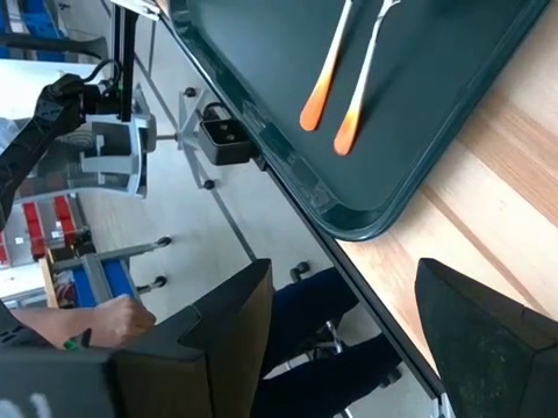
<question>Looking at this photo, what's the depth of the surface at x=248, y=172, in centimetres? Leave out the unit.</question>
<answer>233</answer>
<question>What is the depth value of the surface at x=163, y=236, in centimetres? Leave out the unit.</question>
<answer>391</answer>
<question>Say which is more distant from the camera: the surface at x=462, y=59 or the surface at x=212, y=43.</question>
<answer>surface at x=212, y=43</answer>
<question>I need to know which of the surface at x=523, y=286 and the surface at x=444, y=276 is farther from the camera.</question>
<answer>surface at x=523, y=286</answer>
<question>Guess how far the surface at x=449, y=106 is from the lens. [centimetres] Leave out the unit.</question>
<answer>23</answer>
